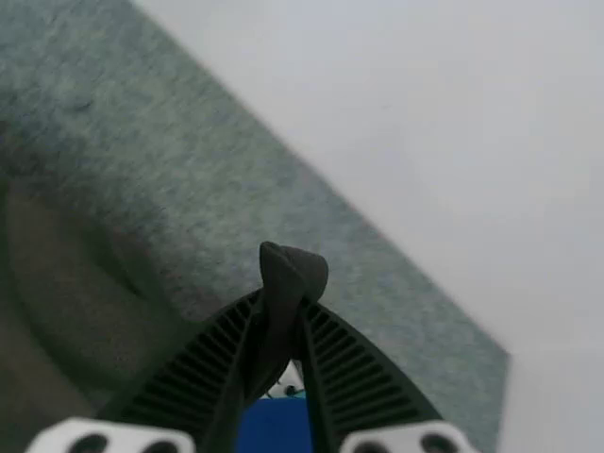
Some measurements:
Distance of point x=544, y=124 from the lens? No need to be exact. Roughly 0.38 metres.
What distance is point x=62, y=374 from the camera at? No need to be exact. Roughly 0.30 metres.
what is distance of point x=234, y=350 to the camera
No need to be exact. Roughly 0.10 metres.
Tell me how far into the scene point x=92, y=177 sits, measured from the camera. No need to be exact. Roughly 0.35 metres.
